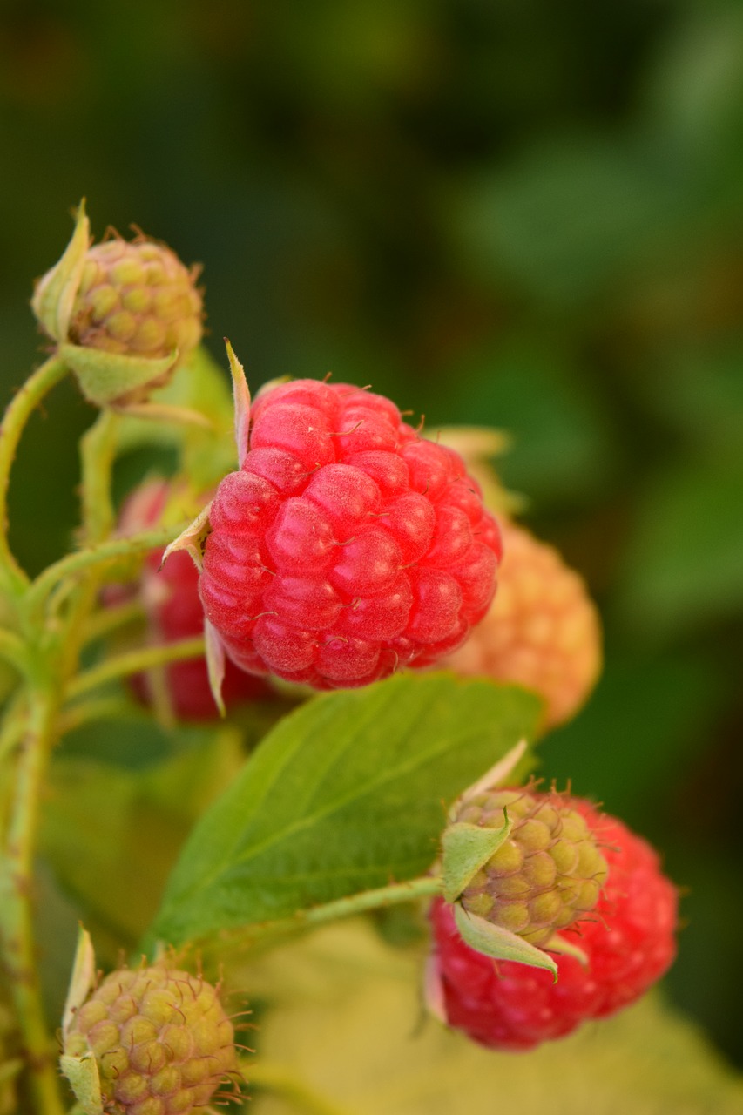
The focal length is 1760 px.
Query: Give your best guess for how wide the orange ripening raspberry at <536, 627> is. Report lengths in inches. Tell me briefly.
Result: Maybe 0.6 inches.
Query: I'd like the distance from the camera to the orange ripening raspberry at <536, 627>. Report lengths in inches. Tell me briefly.
Result: The depth is 5.3 inches.
Query: Give your best guess for how wide the small green bud at <120, 314> is. Report lengths in inches. Tell me briefly.
Result: I'd estimate 0.4 inches.
